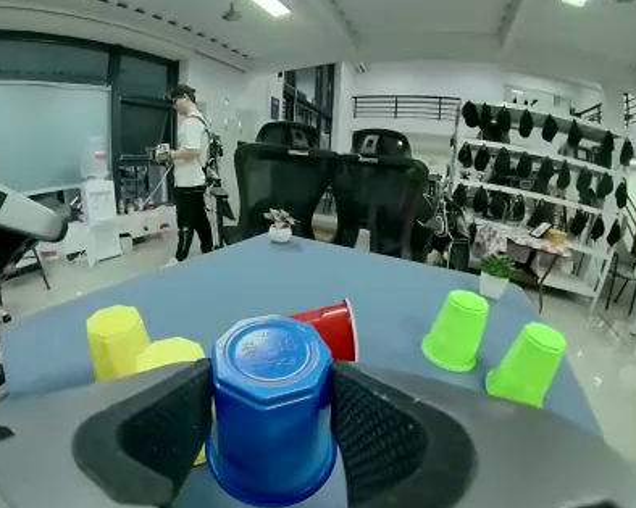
camera to the spot at (459, 129) distance pls
(A) 4.55m
(B) 2.27m
(C) 9.12m
(D) 1.13m
-> (B) 2.27m
How much is the distance from the spot at (146, 139) to the spot at (459, 129)?
(A) 6.50m
(B) 3.86m
(C) 18.44m
(D) 10.95m
-> (B) 3.86m
Relative to the camera, is the spot at (259, 31) nearer than the spot at (97, 131)?
(A) No
(B) Yes
-> (A) No
What is the Euclidean distance between the spot at (386, 452) and the spot at (359, 202)?
(A) 3.50m
(B) 0.76m
(C) 2.11m
(D) 1.27m
-> (D) 1.27m
Which one is less deep in the scene, the spot at (231, 460) or the spot at (386, 452)?
(A) the spot at (231, 460)
(B) the spot at (386, 452)
-> (B) the spot at (386, 452)
Is the spot at (146, 139) or the spot at (359, 202) the nearer one?
(A) the spot at (146, 139)
(B) the spot at (359, 202)
-> (B) the spot at (359, 202)
How far is the spot at (97, 131) from the spot at (231, 460)?
(A) 2.06m
(B) 3.59m
-> (B) 3.59m
